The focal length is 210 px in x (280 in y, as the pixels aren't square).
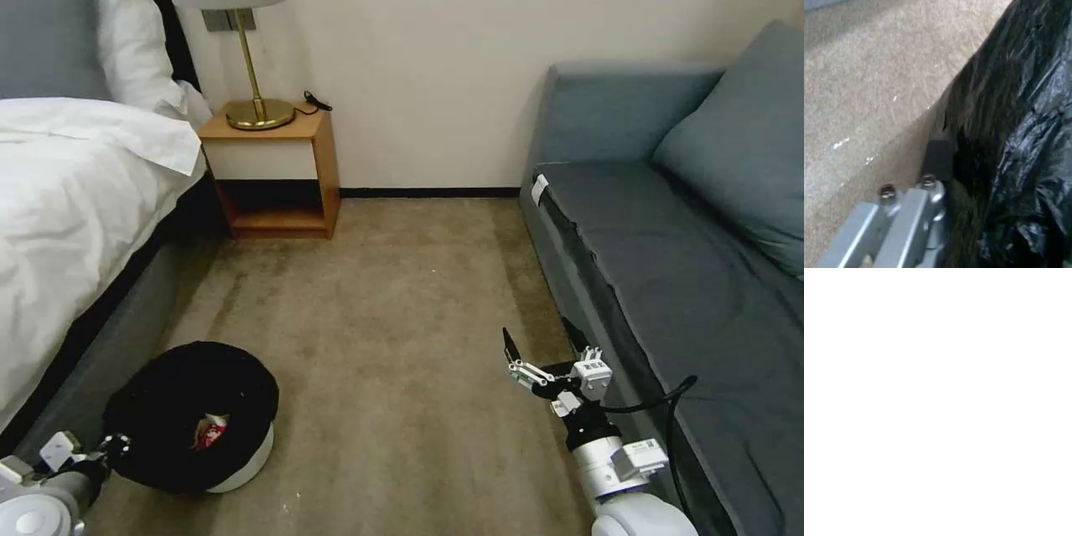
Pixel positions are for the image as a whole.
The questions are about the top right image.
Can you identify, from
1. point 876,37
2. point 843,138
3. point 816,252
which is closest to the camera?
point 816,252

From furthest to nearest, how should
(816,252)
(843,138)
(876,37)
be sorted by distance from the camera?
(876,37)
(843,138)
(816,252)

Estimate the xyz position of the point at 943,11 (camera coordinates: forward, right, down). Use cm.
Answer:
(41.0, 1.2, -18.3)

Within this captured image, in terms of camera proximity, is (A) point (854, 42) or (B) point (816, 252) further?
(A) point (854, 42)

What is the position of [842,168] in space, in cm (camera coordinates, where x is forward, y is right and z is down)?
(29.4, -12.8, 3.5)

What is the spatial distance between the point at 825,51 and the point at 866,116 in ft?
0.299

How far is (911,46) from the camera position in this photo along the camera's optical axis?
36.9 centimetres

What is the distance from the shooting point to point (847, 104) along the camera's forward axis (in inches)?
12.33

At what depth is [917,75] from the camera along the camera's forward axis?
1.186 ft

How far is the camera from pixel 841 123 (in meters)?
0.305

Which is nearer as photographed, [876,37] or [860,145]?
[860,145]

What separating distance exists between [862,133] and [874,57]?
96mm

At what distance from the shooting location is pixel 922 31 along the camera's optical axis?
38.3 cm

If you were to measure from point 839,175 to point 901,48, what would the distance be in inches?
7.13

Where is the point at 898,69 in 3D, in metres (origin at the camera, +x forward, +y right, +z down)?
(0.351, -0.065, -0.080)

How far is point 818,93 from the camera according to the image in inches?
11.93

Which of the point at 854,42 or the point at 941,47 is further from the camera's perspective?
the point at 941,47

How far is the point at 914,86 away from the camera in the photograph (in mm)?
356

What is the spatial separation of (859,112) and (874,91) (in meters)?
0.034

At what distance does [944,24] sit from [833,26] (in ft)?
0.630

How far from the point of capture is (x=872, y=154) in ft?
1.020

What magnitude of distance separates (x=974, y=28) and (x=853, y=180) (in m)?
0.321

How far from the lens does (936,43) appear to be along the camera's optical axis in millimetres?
389
